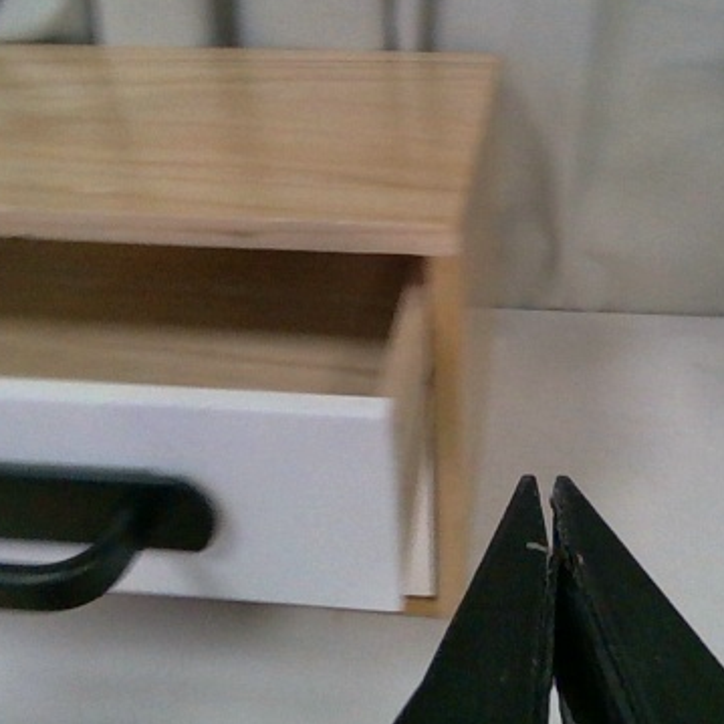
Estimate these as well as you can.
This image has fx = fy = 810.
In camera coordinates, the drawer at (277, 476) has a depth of 22 cm.
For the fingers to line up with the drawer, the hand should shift 6 cm to the left.
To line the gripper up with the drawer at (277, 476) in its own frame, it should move 6 cm to the left and 8 cm down.
